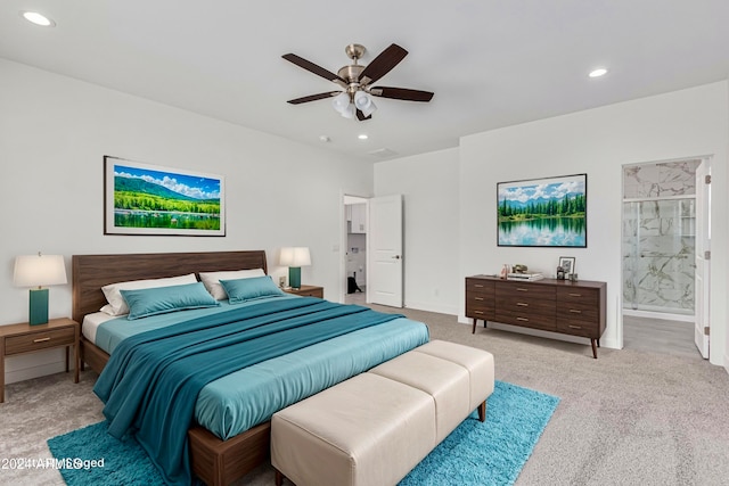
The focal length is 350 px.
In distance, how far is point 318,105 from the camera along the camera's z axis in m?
3.90

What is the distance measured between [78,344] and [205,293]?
107cm

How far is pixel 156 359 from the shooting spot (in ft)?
6.89

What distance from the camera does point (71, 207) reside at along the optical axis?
10.8 feet

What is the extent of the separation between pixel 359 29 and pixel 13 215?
3.25 metres

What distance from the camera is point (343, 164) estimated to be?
606 cm

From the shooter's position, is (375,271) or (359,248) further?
(359,248)

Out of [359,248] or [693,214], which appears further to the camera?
[359,248]

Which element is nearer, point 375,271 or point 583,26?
point 583,26

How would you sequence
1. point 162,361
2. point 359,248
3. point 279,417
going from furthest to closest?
point 359,248 → point 162,361 → point 279,417

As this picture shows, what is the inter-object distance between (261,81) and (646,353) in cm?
483

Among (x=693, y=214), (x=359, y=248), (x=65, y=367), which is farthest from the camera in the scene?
(x=359, y=248)

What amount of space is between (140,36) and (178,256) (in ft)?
7.22

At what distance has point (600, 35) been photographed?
2.56 metres

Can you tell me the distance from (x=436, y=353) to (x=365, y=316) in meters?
0.81

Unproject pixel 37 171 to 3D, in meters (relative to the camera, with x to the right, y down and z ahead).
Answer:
(-2.90, -0.63, 3.12)

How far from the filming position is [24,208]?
3.05 m

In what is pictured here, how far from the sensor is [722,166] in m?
3.35

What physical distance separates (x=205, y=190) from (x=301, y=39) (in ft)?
7.76

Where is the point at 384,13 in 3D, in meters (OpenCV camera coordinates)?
(0.13, -1.51, 2.31)

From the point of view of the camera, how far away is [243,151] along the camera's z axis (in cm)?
467

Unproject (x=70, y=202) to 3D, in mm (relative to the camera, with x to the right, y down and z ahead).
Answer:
(-2754, -383, 3297)

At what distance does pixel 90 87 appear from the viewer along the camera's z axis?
340 centimetres
